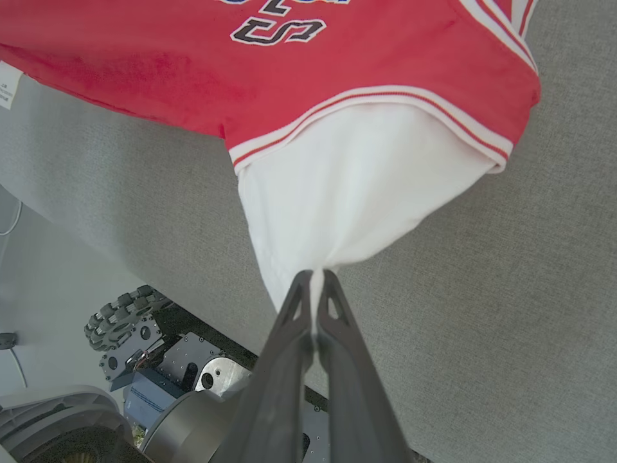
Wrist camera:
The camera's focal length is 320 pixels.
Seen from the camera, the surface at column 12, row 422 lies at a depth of 24 cm.
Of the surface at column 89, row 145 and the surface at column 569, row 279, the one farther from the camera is the surface at column 89, row 145.
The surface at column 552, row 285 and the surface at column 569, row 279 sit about 1 cm from each other.
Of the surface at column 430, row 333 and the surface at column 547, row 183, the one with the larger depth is the surface at column 430, row 333.
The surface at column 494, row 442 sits 19 cm from the camera.
